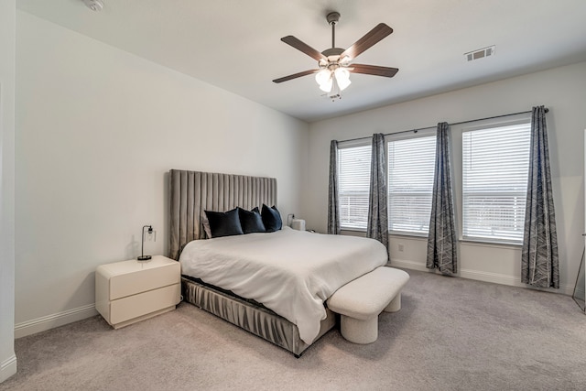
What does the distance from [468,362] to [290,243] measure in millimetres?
1903

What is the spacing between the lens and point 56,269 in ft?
8.09

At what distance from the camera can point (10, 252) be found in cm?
178

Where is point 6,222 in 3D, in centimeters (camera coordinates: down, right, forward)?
(19, -194, 175)

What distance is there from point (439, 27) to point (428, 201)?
2661 mm

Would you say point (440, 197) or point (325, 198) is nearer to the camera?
point (440, 197)

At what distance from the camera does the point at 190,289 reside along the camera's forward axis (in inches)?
116

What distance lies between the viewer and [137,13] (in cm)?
234

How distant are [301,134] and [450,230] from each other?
132 inches

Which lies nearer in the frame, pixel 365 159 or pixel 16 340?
pixel 16 340

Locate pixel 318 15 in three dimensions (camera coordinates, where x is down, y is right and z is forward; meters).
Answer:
(-1.62, 0.23, 2.32)

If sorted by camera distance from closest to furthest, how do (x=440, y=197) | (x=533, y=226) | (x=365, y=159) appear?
(x=533, y=226) < (x=440, y=197) < (x=365, y=159)

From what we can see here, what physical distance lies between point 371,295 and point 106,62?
3569 millimetres

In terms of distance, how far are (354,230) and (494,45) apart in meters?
3.42

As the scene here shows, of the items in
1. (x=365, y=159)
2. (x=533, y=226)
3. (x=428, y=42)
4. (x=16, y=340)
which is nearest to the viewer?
(x=16, y=340)

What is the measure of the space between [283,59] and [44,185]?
2759 millimetres

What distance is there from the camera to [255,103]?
4.54m

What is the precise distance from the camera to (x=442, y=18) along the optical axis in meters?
2.40

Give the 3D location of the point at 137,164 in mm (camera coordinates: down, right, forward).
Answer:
(-366, -1823, 3031)

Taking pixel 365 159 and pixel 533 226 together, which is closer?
pixel 533 226

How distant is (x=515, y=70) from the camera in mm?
3416

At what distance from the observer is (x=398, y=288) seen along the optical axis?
2473 mm

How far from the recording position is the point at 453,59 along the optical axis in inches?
122
